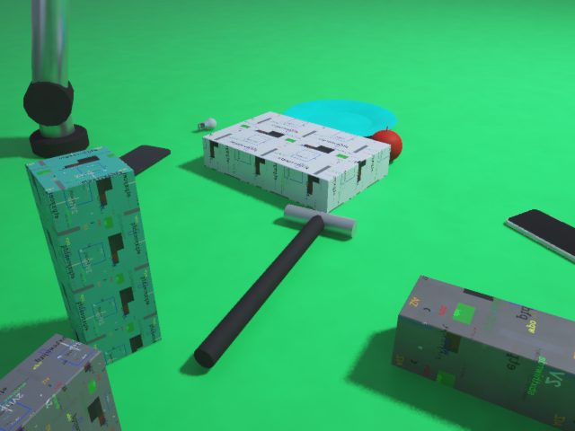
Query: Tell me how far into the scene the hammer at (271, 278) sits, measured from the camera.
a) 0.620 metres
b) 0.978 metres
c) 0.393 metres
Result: a
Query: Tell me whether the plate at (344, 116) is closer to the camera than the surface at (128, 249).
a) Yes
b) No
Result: b
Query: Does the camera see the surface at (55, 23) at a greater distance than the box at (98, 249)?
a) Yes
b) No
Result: a
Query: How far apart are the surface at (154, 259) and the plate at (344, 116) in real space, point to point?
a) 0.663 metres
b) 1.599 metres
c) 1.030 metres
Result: a
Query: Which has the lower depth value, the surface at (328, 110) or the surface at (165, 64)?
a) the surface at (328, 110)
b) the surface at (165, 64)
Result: a
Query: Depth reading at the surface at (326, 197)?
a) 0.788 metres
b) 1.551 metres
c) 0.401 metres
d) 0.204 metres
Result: a
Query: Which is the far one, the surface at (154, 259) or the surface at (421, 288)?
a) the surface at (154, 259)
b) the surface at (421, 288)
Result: a
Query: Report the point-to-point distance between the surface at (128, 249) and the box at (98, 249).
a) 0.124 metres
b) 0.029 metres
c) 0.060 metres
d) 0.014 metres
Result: b
